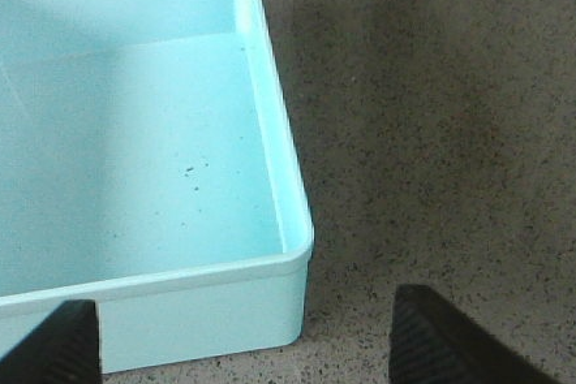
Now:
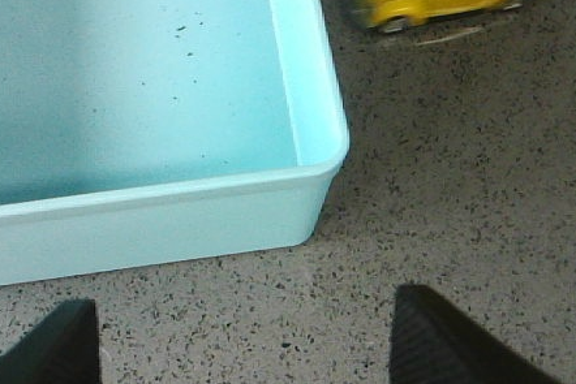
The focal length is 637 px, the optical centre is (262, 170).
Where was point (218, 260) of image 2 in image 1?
[217, 361]
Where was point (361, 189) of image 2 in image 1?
[343, 296]
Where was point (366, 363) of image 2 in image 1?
out of view
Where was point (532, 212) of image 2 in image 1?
[494, 314]
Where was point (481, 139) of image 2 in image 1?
[446, 253]
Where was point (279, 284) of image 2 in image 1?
[271, 381]
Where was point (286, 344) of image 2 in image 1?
out of view
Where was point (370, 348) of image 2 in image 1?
out of view
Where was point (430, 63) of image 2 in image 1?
[400, 192]
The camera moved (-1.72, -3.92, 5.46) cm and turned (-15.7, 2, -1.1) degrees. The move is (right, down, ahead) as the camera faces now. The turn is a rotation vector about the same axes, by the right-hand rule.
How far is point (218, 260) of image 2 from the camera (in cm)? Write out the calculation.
In image 1: (217, 361)
Lens distortion: small
Corrected for the turn = (217, 361) rotated by (15.7, -2, 1.1) degrees = (195, 180)
Shift in y = 180 - 260 = -80 px
Pixels from centre = 180 - 170 = 10 px
Depth = (focal length * move down - pixels from centre * move ahead) / shift = (637 * (-3.92) - 10 * 5.46) / (-80) = (-2497.04 - 54.6) / (-80) = -2551.64 / (-80) = 31.9 cm
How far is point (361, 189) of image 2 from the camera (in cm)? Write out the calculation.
In image 1: (343, 296)
Lens distortion: small
Corrected for the turn = (343, 296) rotated by (15.7, -2, 1.1) degrees = (319, 121)
Shift in y = 121 - 189 = -68 px
Pixels from centre = 121 - 170 = -49 px
Depth = (focal length * move down - pixels from centre * move ahead) / shift = (637 * (-3.92) - (-49) * 5.46) / (-68) = (-2497.04 - (-267.54)) / (-68) = -2229.5 / (-68) = 32.8 cm
